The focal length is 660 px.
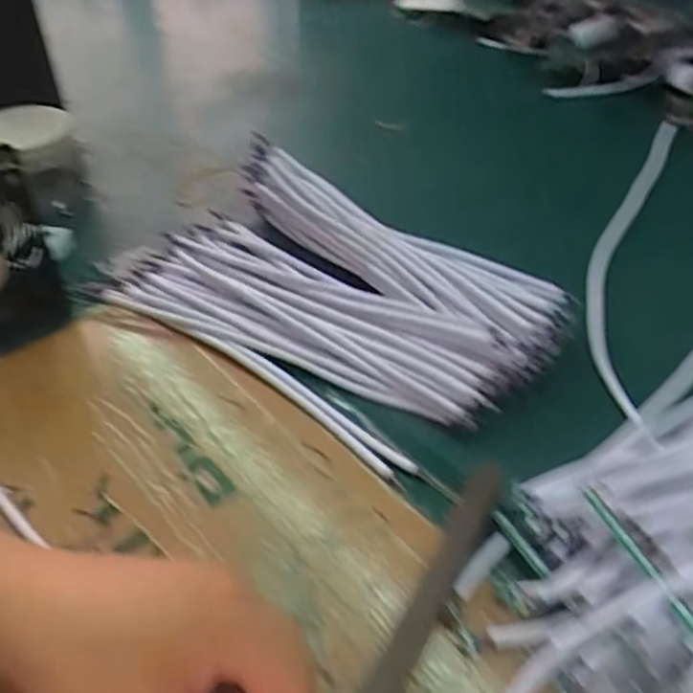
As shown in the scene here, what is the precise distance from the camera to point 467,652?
1.025 ft

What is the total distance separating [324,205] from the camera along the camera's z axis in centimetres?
51.3

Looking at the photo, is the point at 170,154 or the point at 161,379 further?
the point at 170,154

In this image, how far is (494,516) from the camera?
0.36 m

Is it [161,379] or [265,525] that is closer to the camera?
[265,525]

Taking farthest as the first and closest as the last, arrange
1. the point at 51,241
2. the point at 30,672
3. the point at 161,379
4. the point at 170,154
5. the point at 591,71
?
1. the point at 591,71
2. the point at 170,154
3. the point at 51,241
4. the point at 161,379
5. the point at 30,672

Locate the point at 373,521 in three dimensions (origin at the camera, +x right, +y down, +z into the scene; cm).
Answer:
(1.5, 9.7, 36.5)

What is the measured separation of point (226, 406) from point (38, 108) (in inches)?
14.06

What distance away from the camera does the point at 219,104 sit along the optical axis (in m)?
0.78

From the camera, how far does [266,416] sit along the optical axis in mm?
420

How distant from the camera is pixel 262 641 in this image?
251mm

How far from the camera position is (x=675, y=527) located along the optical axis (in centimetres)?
32.2

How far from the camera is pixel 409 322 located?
0.44 meters

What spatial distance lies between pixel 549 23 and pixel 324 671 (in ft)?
2.66

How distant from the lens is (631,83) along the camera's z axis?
0.74 metres

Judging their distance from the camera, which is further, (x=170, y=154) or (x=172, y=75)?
(x=172, y=75)

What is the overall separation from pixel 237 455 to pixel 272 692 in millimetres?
165

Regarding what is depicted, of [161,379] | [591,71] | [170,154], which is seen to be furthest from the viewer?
[591,71]

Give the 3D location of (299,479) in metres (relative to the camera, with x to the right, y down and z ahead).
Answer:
(-0.028, 0.078, 0.384)

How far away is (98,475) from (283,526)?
11.6 centimetres

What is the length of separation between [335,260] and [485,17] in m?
0.55

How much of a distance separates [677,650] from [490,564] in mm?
92

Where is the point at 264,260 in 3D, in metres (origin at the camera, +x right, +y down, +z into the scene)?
(-0.064, -0.067, 0.509)
